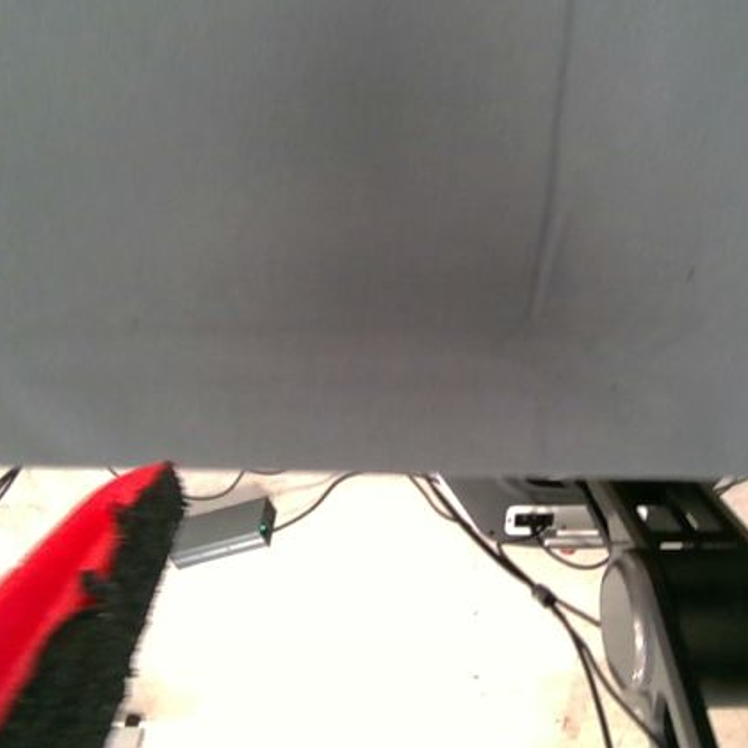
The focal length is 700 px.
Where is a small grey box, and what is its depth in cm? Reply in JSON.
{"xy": [237, 528], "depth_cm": 147.3}
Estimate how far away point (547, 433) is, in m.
0.247
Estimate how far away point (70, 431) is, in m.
0.242
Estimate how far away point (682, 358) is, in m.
0.232
